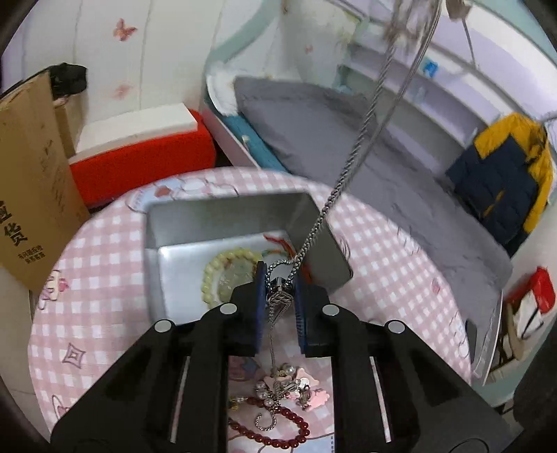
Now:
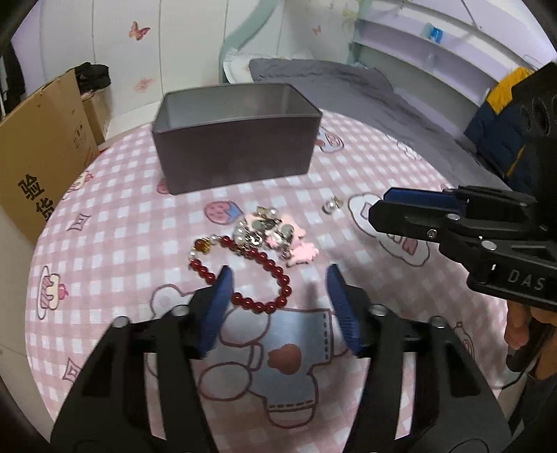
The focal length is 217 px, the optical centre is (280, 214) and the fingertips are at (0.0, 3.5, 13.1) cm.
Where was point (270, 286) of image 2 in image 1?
[291, 427]
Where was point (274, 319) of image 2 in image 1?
[295, 449]
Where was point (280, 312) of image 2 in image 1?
[300, 443]
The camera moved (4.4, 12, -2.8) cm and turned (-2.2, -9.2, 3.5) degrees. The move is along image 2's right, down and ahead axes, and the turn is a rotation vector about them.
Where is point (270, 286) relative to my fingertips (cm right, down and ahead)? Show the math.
In image 1: (291, 427)
Lens distortion: too large to triangulate
Estimated depth ≈ 14.0 cm
Right of the camera ≈ -0.6 cm
Down from the camera ≈ 4.8 cm
Offset = (right, down, depth) - fingertips = (-0.6, 4.8, 14.0) - (0.0, 3.5, 13.1) = (-0.6, 1.3, 0.9) cm
Would closing now pinch that exact spot? maybe
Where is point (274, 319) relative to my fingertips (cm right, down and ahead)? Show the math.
In image 1: (295, 449)
Lens distortion: too large to triangulate
Estimated depth ≈ 12.5 cm
Right of the camera ≈ -0.4 cm
Down from the camera ≈ 6.6 cm
Offset = (right, down, depth) - fingertips = (-0.4, 6.6, 12.5) - (0.0, 3.5, 13.1) = (-0.4, 3.1, -0.6) cm
Would closing now pinch that exact spot? no
